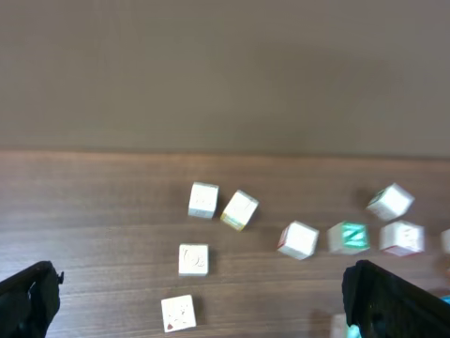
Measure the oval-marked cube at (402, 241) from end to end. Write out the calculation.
Real size ~ 4.2 cm
Endpoints: (402, 221), (402, 255)
Apparent size = 255 - 221 = 34 px
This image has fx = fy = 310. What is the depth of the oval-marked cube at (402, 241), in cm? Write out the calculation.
Distance from the camera = focal length * real size / apparent size = 310 * 4.2 / 34 = 38.3 cm
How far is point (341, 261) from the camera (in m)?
0.362
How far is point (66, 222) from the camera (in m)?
0.355
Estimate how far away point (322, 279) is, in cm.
35.1
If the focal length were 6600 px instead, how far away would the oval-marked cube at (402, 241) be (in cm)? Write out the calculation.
Distance from the camera = focal length * real size / apparent size = 6600 * 4.2 / 34 = 815.3 cm
